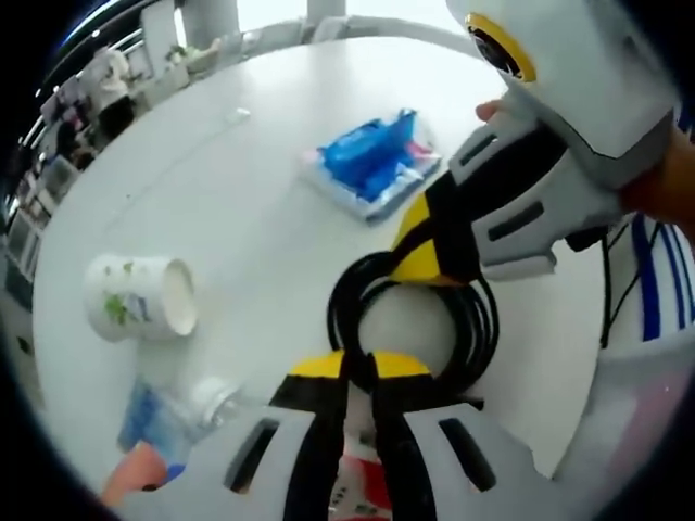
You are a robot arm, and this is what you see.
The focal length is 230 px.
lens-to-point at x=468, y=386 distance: 12 cm.
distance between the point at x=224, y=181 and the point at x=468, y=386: 29 cm.
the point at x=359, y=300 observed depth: 15 cm.
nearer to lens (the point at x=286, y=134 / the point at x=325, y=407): The point at x=325, y=407.
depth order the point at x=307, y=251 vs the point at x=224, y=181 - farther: The point at x=224, y=181.
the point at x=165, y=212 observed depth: 19 cm.
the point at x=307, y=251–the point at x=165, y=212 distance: 19 cm.
